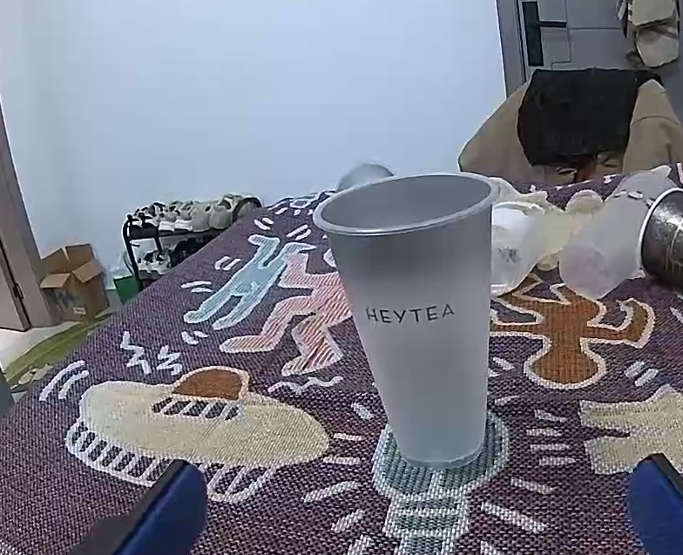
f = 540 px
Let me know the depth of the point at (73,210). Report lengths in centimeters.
I'd say 259.1 cm.
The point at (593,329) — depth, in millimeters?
382 mm.
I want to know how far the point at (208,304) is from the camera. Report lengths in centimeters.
It's 56.6 cm away.
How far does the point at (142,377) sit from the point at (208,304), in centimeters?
They're about 13.9 cm apart.
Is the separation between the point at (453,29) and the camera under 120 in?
Yep.
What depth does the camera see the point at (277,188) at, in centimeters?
That's 219.3 cm.
